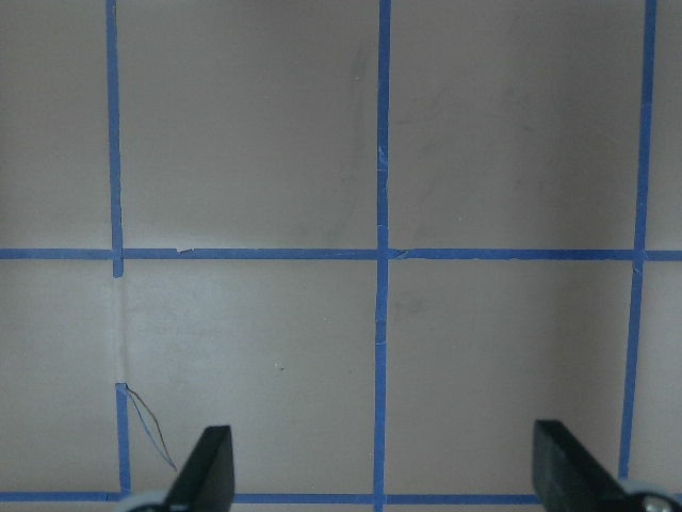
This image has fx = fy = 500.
real distance the point at 190,159 to the point at 5,337 - 24.6cm
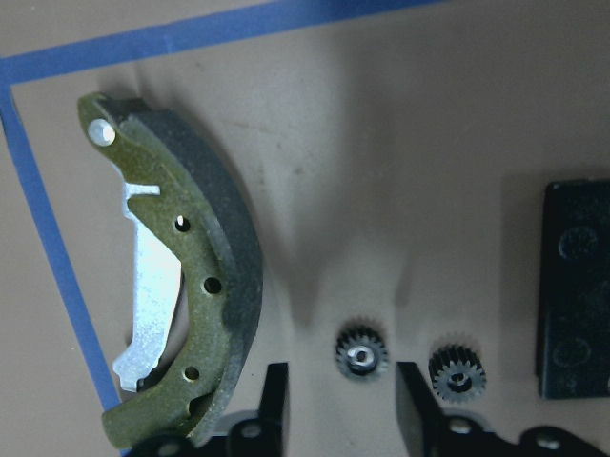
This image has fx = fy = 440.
real distance the point at 262,53 to the point at 38,35 - 8.3cm
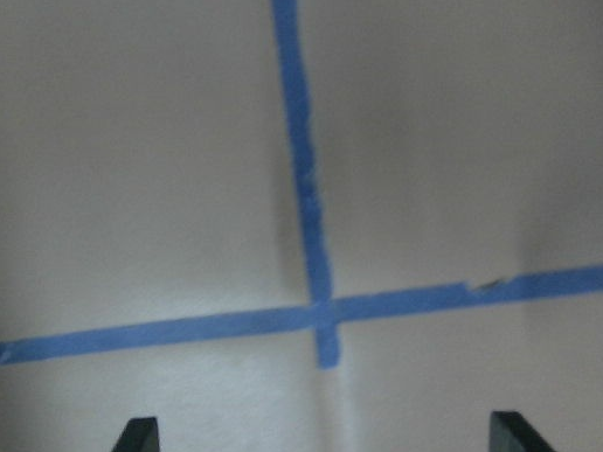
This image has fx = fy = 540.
real distance the point at 508,347 to the point at 376,145 - 9.2cm
